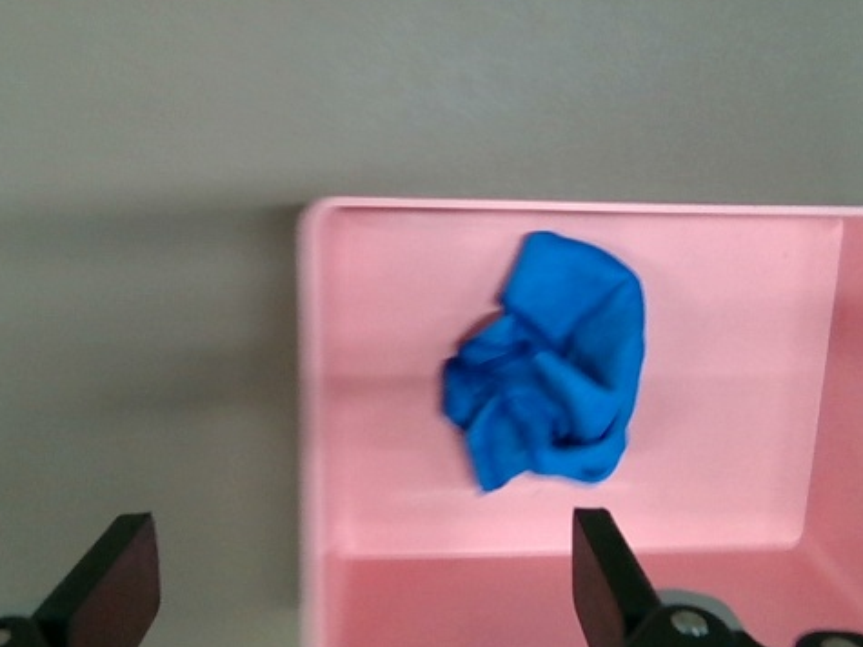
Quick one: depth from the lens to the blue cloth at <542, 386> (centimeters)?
37 centimeters
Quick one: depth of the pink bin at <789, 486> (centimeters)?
44 centimeters
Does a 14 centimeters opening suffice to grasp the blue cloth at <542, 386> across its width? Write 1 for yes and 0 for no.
1
